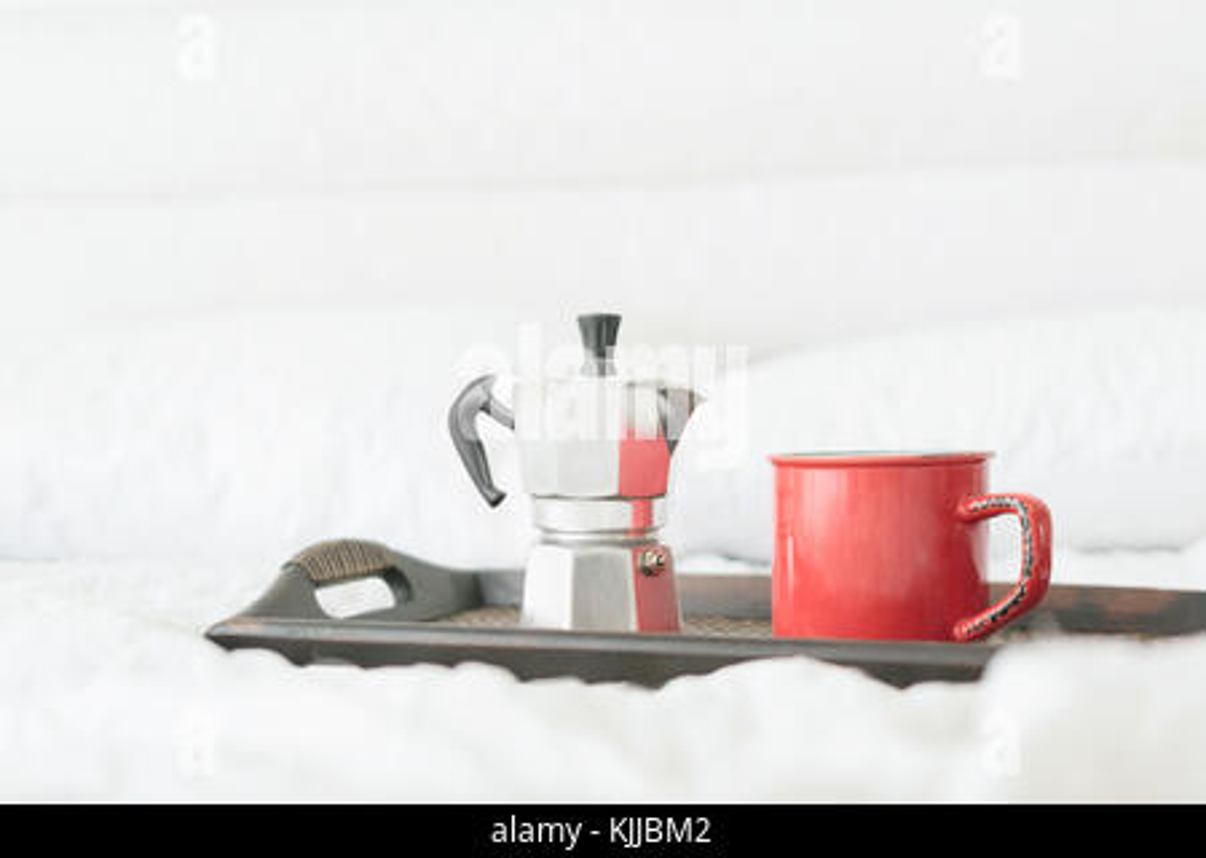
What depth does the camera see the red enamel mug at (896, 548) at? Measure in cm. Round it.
72cm
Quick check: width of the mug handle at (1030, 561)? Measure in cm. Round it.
4cm
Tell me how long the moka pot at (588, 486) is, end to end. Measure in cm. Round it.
14cm
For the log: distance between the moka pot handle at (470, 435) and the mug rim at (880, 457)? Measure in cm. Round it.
19cm
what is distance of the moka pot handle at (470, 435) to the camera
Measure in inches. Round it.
31in
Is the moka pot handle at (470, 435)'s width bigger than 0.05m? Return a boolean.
false
